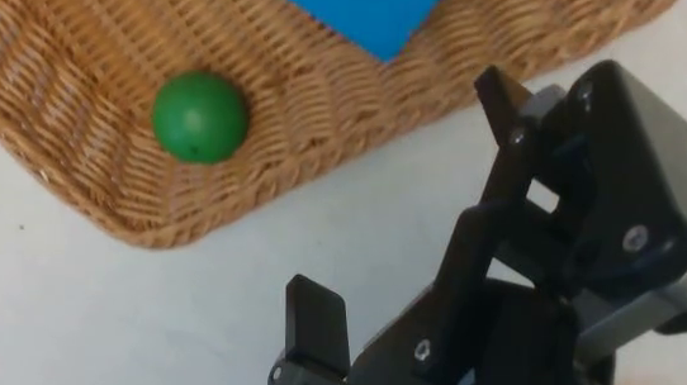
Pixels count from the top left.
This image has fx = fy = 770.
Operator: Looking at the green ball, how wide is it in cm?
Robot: approx. 4.5 centimetres
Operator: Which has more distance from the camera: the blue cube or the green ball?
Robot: the green ball
